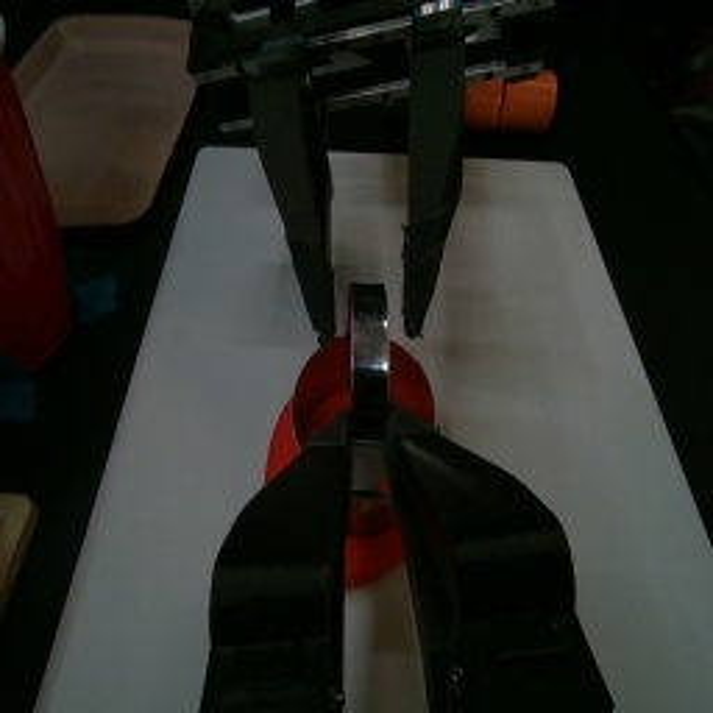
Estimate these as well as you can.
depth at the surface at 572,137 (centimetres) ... 35.0
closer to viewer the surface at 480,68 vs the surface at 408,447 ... surface at 408,447
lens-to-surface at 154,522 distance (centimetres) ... 19.4
